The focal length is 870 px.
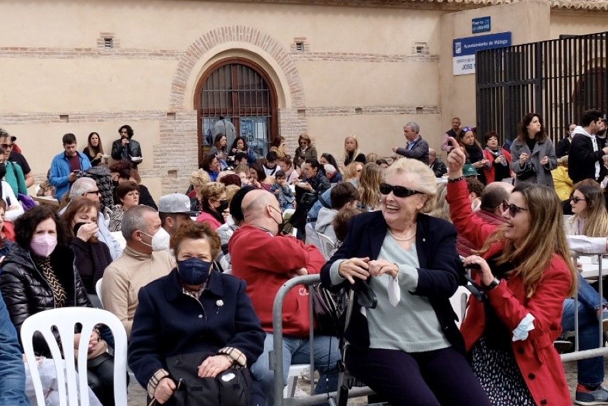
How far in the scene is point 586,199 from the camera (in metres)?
6.43

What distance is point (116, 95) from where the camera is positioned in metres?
15.3

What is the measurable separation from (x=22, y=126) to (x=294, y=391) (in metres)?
10.8

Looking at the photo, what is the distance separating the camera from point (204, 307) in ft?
13.5

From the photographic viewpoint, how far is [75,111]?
48.9 ft

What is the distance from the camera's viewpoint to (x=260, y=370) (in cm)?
464

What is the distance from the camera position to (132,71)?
15.5 metres

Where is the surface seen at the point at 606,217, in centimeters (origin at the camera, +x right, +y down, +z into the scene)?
(213, 10, 639)

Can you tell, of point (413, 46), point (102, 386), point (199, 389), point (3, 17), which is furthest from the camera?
point (413, 46)

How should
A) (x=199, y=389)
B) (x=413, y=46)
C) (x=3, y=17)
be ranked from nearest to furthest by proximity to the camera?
(x=199, y=389)
(x=3, y=17)
(x=413, y=46)

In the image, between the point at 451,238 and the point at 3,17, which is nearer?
the point at 451,238

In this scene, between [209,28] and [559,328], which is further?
[209,28]

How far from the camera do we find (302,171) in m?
12.0

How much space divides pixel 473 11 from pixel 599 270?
13.2 m

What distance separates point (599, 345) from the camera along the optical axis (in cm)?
613

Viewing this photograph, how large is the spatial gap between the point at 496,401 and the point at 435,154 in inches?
553

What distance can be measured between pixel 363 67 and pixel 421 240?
14.0 m

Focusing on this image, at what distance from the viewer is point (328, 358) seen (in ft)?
16.1

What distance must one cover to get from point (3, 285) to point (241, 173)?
23.3 ft

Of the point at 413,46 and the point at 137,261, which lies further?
the point at 413,46

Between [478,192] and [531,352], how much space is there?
4.82 metres

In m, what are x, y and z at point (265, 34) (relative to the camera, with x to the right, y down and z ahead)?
(-0.76, -3.25, 16.71)

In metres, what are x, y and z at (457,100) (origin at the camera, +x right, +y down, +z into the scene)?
(3.24, -2.20, 18.82)
